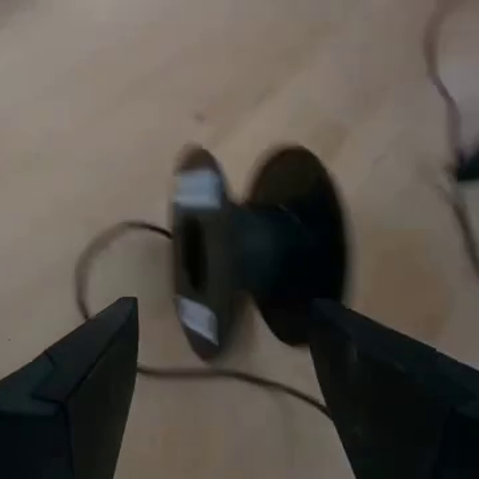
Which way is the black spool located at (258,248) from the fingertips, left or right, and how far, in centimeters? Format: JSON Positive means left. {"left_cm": -1.3}
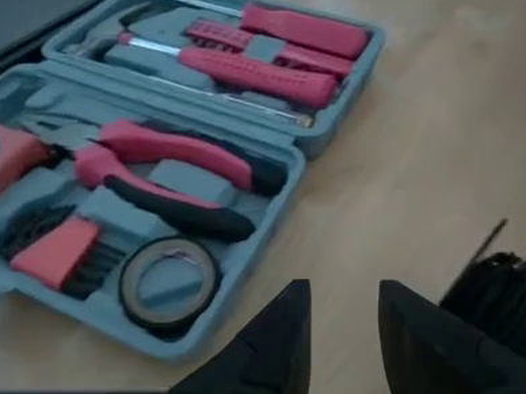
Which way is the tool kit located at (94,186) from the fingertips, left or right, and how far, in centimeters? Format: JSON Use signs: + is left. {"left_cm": 11.9}
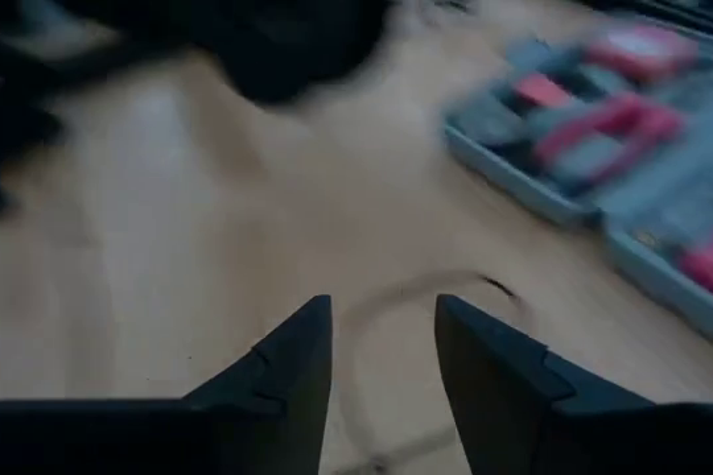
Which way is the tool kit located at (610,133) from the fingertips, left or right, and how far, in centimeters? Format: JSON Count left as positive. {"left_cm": -15.9}
